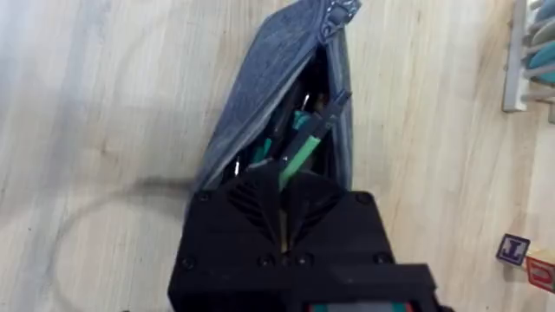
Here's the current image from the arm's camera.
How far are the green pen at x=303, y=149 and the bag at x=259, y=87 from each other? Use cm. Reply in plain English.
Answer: The distance from the green pen at x=303, y=149 to the bag at x=259, y=87 is 6.5 centimetres.
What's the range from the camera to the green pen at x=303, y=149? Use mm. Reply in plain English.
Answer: From where the picture was taken, the green pen at x=303, y=149 is about 180 millimetres away.
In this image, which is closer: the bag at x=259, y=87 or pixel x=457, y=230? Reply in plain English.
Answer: From the camera's viewpoint, the closer of the bag at x=259, y=87 and pixel x=457, y=230 is the bag at x=259, y=87.
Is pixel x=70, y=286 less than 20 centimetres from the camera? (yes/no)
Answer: no
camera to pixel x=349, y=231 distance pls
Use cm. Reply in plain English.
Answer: Pixel x=349, y=231 sits 12.8 centimetres from the camera.
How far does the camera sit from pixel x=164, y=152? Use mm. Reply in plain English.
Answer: Seen from the camera, pixel x=164, y=152 lies at a depth of 269 millimetres.
